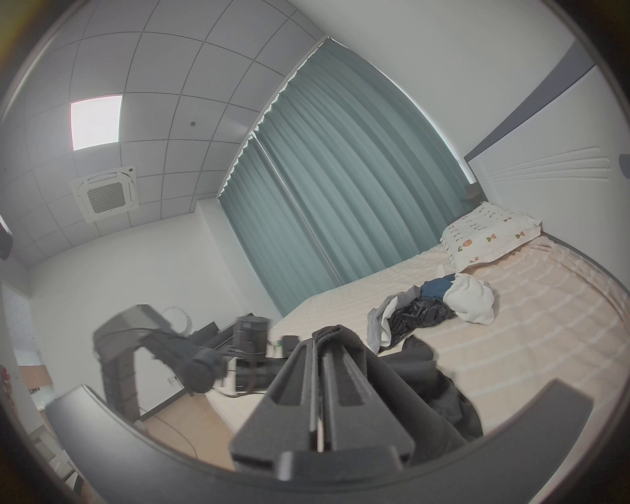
Question: Distance of the spot at (237,309) from camera < 6 m?
Answer: Yes.

Question: Please report the distance between the lens and the spot at (414,225). (Unit: m) Round it.
Answer: 1.5 m or so.

Question: Which one is more in the foreground, the spot at (380,317) or the spot at (246,157)?
Answer: Going with the spot at (380,317).

Question: Could you estimate how far the spot at (303,185) is from the camera? (Unit: m) Round it.
Answer: Maybe 2.0 m.

Question: From the camera's viewpoint, is the spot at (272,207) closer in than the spot at (422,191)?
Answer: No.

Question: Measure how far the spot at (246,157) and the spot at (237,309) are from each other. (Unit: m) Round it.
Answer: Around 2.7 m.

